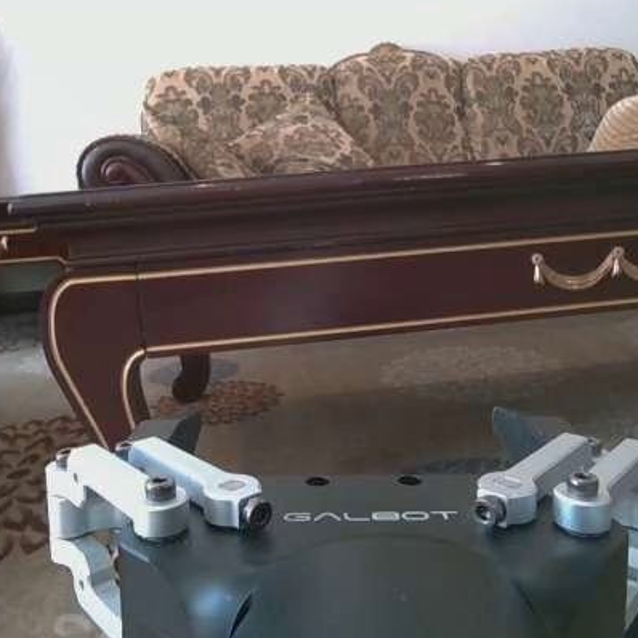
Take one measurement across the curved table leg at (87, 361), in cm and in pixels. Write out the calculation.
Physical span: about 11.3 cm
Edge pixels: (50, 364), (144, 357)
Span in pixels = sqrt((144 - 50)^2 + (364 - 357)^2) = 94 px
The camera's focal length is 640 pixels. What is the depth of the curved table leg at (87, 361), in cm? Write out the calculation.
Distance from the camera = focal length * physical span / span in pixels = 640 * 11.3 / 94 = 76.9 cm
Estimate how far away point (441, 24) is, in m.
2.81
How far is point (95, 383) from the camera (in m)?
0.78
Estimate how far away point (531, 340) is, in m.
1.79
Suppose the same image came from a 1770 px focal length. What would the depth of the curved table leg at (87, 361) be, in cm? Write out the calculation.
Distance from the camera = focal length * physical span / span in pixels = 1770 * 11.3 / 94 = 212.8 cm
